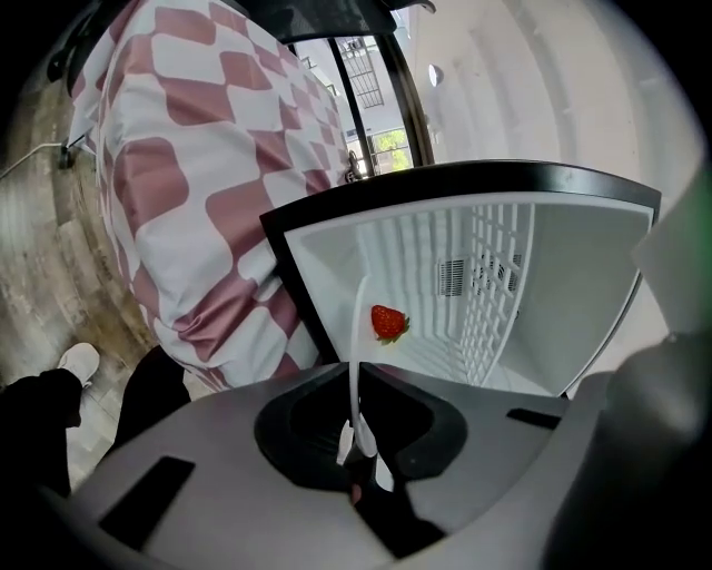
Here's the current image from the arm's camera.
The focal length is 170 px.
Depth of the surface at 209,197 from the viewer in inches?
4.1
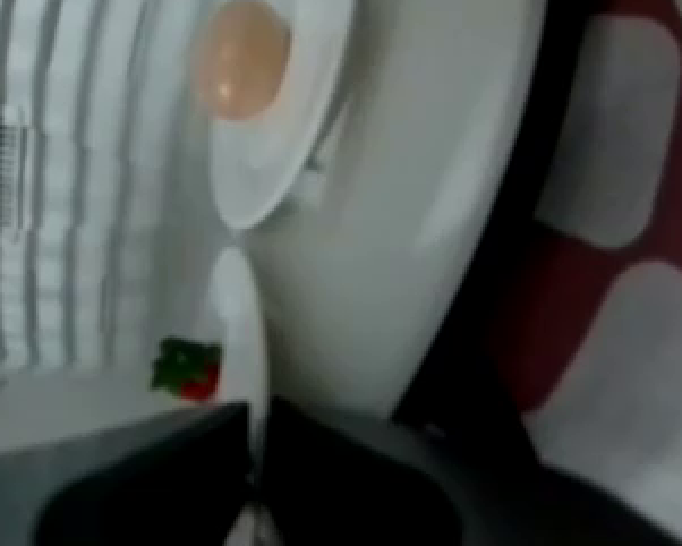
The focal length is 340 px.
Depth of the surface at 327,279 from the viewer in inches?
4.6
